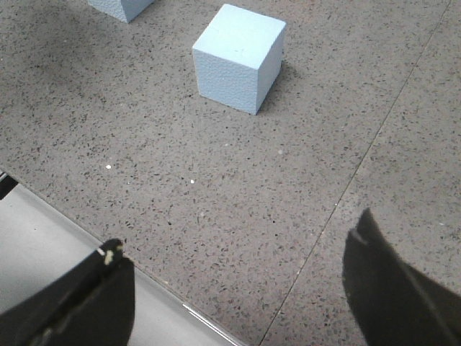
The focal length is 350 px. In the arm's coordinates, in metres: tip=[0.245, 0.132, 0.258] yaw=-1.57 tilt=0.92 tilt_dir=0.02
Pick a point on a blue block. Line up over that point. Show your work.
Blue block: at (238, 50)
Going straight down, the gripper lands at: (242, 328)
Offset right in the picture ≈ 0.003 m
Offset up in the picture ≈ 0.194 m
Picture right, in the arm's axes = (cos(yaw), sin(yaw)) = (cos(-1.57), sin(-1.57)) = (0.001, -1.000)
Picture up, in the arm's axes = (-sin(yaw), cos(yaw)) = (1.000, 0.001)
Move = offset right × picture right + offset up × picture up = 0.003 × (0.001, -1.000) + 0.194 × (1.000, 0.001) = (0.194, -0.003) m
Target = tip + move = (0.245, 0.132) + (0.194, -0.003) = (0.439, 0.129) m
Distance to move = √(0.194² + (-0.003)²) = 0.194 m
Lined up already (within 0.02 m)? 0.194 ≥ 0.02, so no
